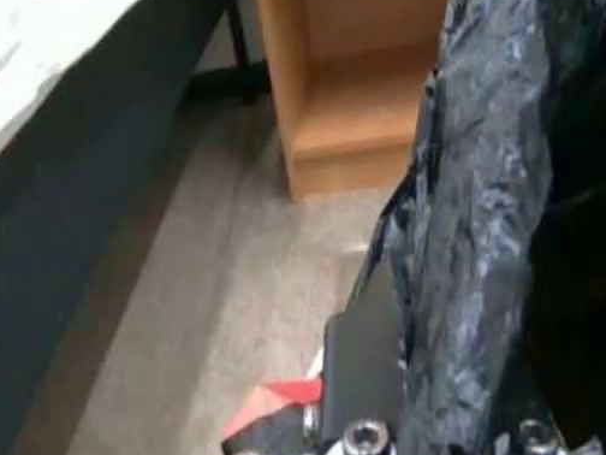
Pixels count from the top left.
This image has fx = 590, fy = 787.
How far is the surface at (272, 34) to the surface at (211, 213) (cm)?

25.2 centimeters

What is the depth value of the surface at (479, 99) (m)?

0.096 meters

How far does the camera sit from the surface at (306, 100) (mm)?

1064 millimeters

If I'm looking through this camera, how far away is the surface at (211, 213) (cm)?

99.7 centimeters

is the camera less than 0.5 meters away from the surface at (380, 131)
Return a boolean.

False

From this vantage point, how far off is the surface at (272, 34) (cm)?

87.3 centimeters

